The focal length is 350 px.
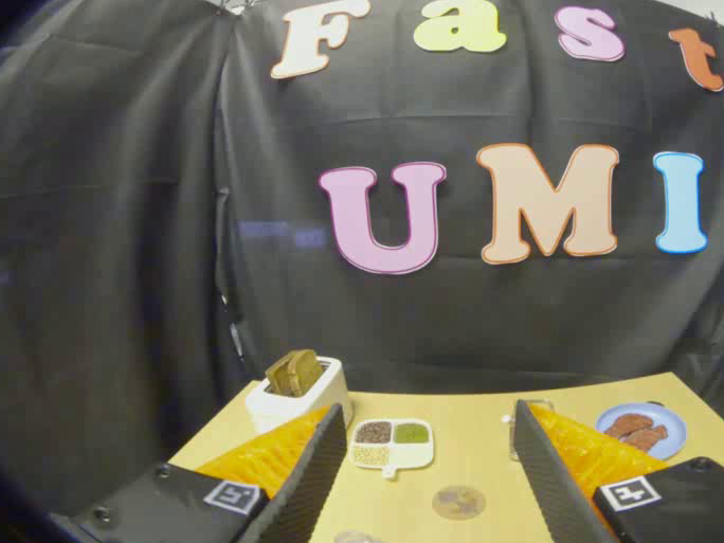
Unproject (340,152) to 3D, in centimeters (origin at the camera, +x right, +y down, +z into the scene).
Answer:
(-6.3, -32.6, 79.7)

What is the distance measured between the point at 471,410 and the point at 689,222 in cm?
78.4

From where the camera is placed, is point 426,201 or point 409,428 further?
point 426,201

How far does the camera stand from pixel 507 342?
31.11 inches

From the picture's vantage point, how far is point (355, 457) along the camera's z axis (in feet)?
1.774

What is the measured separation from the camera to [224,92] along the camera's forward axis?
0.839m

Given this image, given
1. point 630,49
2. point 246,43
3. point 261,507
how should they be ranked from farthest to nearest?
point 246,43 → point 630,49 → point 261,507

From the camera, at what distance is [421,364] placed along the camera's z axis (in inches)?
34.12

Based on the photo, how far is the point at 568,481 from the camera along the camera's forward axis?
0.222ft

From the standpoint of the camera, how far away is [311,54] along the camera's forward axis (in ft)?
2.479

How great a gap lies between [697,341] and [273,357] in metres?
1.229

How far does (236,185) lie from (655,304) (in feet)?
3.847

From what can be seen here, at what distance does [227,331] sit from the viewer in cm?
95.0

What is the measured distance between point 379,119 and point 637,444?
96.5cm

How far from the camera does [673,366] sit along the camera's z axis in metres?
0.638

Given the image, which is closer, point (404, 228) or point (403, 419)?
point (403, 419)

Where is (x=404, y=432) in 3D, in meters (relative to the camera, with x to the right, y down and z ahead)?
(0.067, 0.352, 0.595)

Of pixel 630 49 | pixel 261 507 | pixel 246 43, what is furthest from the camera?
pixel 246 43

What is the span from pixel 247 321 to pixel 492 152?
821 mm

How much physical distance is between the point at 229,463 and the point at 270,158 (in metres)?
0.879

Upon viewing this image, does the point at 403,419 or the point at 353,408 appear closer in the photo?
the point at 403,419

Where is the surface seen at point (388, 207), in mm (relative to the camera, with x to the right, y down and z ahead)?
(59, -169, 795)

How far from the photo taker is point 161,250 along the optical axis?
809mm
